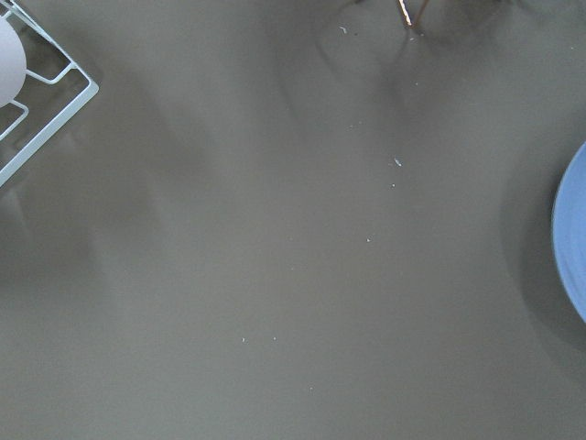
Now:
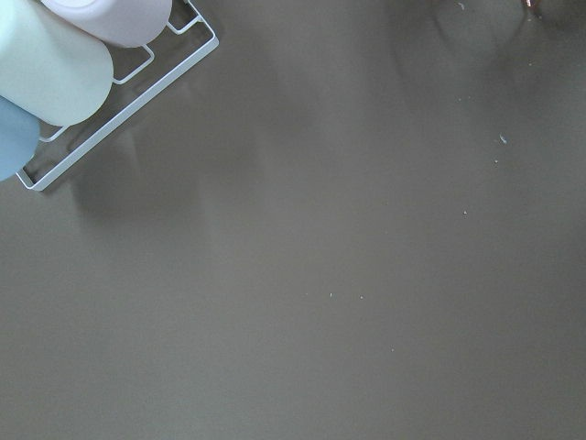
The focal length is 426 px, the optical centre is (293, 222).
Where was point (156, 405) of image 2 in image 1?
out of view
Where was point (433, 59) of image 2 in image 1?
[321, 87]
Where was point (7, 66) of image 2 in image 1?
out of view
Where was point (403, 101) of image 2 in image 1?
[295, 132]
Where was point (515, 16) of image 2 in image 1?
[397, 36]
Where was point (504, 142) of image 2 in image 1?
[399, 165]
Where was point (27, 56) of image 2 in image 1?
out of view
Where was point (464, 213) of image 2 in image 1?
[368, 240]
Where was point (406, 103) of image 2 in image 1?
[298, 134]
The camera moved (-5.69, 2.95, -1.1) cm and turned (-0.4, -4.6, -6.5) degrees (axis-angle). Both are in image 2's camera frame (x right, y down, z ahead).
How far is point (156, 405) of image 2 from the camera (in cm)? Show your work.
In image 1: out of view, so can't triangulate
Depth by eye ≈ 38.1 cm
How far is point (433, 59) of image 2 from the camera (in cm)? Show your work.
In image 1: (321, 87)
Lens distortion: small
Without the rotation = (321, 87) rotated by (0.4, 4.6, 6.5) degrees = (371, 88)
Parallax in x = 371 - 433 = -62 px
Pixels from centre = 371 - 293 = 78 px
Depth = (focal length * move right - pixels from centre * move ahead) / parallax = (426 * (-5.69) - 78 * (-1.1)) / (-62) = (-2423.94 - (-85.8)) / (-62) = -2338.14 / (-62) = 37.7 cm
